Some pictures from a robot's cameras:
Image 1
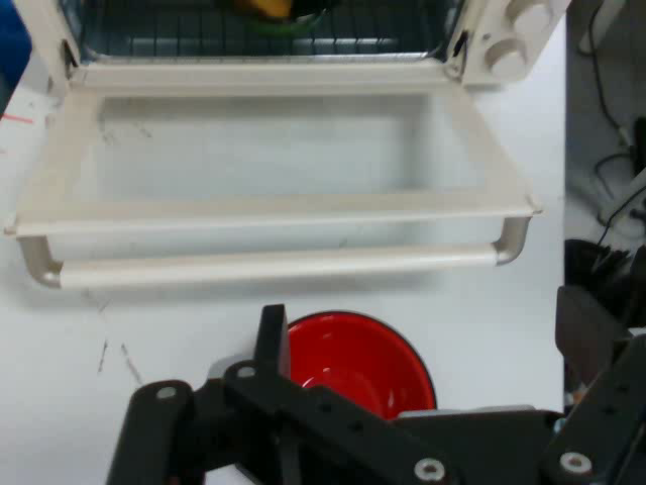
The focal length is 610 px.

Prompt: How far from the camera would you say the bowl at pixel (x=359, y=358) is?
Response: 0.514 metres.

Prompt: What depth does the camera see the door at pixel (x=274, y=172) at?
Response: 0.606 metres.

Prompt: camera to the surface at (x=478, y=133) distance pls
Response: 0.552 metres.

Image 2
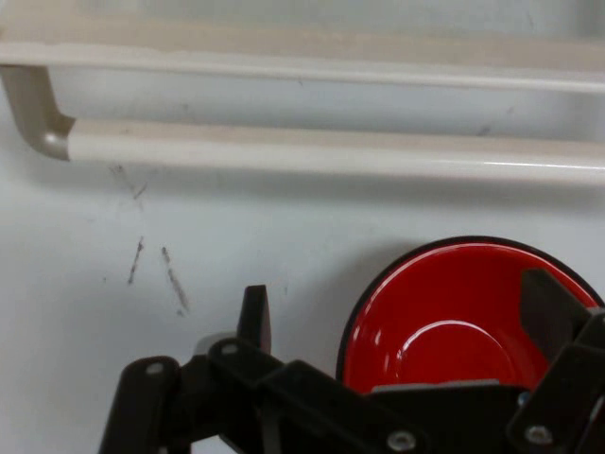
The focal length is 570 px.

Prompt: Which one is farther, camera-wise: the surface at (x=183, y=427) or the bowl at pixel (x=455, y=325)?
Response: The bowl at pixel (x=455, y=325).

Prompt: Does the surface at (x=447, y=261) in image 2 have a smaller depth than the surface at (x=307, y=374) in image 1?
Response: Yes.

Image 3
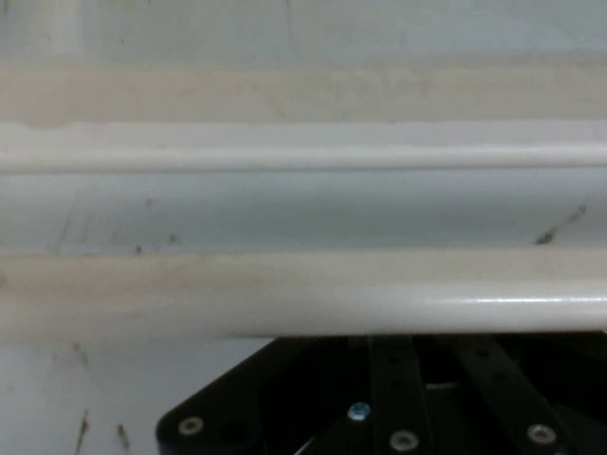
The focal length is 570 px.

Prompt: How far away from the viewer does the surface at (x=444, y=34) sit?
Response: 0.272 metres.

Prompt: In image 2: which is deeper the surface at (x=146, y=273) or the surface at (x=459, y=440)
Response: The surface at (x=146, y=273).

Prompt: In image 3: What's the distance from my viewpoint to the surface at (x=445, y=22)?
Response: 0.273 metres.

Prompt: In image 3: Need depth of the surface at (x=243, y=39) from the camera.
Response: 0.277 metres.

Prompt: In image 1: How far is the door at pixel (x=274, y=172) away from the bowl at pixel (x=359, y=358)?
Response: 0.206 metres.

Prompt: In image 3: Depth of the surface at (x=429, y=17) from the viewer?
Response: 0.274 metres.

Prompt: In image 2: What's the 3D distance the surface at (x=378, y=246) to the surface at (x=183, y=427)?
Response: 0.224 metres.

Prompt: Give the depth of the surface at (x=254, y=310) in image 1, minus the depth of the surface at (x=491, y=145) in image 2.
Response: 0.290 metres.

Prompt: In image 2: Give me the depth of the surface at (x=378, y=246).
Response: 0.340 metres.

